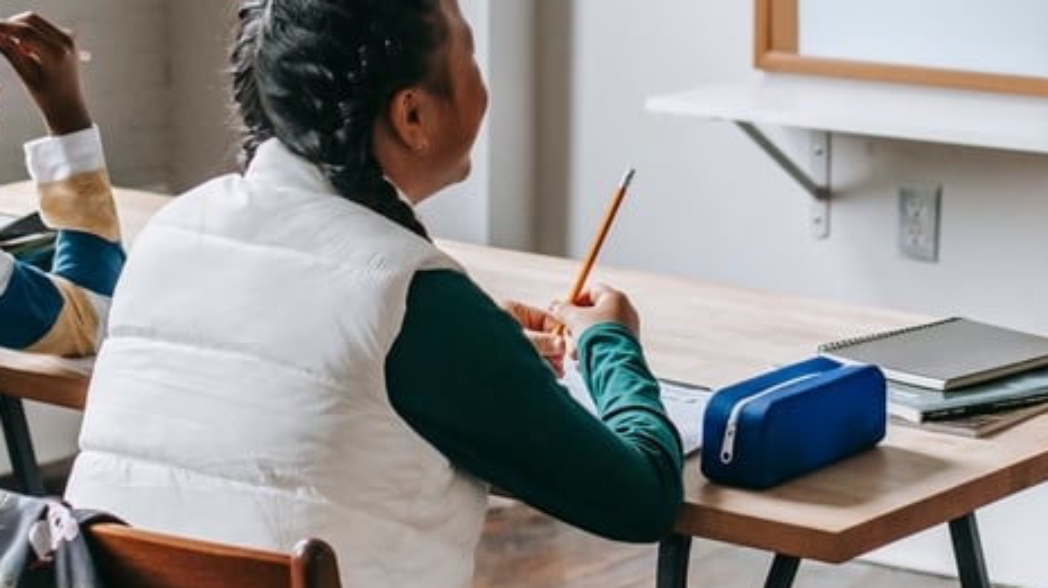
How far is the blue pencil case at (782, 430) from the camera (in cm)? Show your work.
Edge pixels: (698, 454), (887, 391)
True size ≈ 15.9 cm
Size in pixels = √((887 − 698)² + (454 − 391)²) = 199 px
Focal length ≈ 2800 px
Distance = focal length × true size / size in pixels = 2800 × 15.9 / 199 = 223.7 cm
